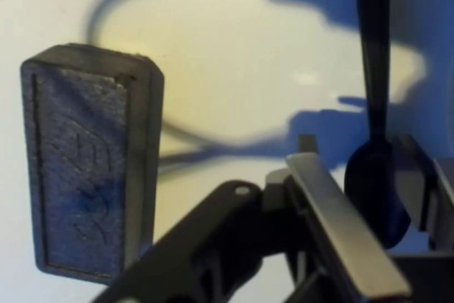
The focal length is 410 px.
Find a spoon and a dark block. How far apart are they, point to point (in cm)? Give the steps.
Spoon: at (374, 14), depth ≈ 17.3 cm
Dark block: at (86, 164), depth ≈ 19.1 cm
Gap across the image ≈ 14.7 cm
Depth gap = 19.1 - 17.3 = 1.8 cm
Total distance = √(gap across the image² + depth gap²) = √(14.7² + 1.8²) = 14.8 cm
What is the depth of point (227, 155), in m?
0.22
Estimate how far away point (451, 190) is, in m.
0.12
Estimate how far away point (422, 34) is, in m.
0.18
